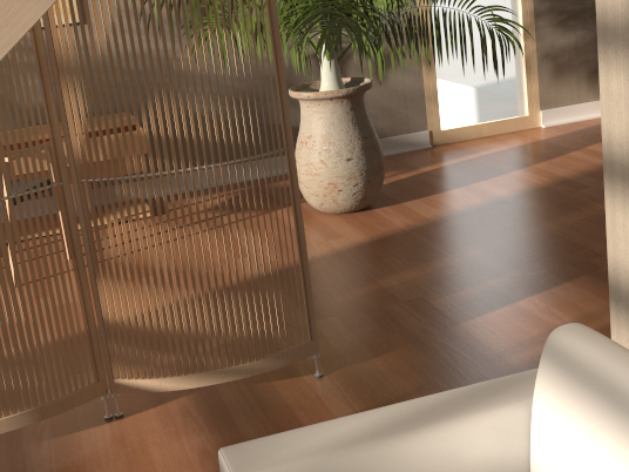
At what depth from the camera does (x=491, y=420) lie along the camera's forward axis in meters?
2.14

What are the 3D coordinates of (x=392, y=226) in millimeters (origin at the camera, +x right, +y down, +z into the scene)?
(421, -54, 5597)

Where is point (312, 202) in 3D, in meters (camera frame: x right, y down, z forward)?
(-0.01, -0.19, 5.91)

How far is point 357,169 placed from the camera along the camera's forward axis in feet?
18.9

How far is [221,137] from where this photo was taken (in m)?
6.96

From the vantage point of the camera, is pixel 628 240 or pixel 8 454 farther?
pixel 8 454

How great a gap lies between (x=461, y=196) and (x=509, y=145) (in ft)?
4.35

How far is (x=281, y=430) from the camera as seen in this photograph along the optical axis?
136 inches

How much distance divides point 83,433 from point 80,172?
904 millimetres

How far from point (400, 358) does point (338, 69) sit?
2405mm

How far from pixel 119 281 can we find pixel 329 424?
5.06 feet

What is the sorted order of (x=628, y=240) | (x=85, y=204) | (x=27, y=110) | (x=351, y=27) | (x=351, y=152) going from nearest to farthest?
(x=628, y=240)
(x=85, y=204)
(x=351, y=27)
(x=351, y=152)
(x=27, y=110)

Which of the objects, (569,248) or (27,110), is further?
(27,110)

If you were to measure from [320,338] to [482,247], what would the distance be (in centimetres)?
124

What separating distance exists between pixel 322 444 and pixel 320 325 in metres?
2.22

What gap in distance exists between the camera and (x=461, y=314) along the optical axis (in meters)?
4.25

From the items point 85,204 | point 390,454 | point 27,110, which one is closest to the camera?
point 390,454

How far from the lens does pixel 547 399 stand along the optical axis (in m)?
2.08

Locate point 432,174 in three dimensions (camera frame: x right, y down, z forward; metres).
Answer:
(0.75, -0.39, 6.61)

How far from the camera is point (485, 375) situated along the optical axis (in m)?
3.67

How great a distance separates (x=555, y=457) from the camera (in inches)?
80.5

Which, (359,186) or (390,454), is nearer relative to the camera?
(390,454)

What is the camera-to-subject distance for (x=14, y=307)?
3410 millimetres
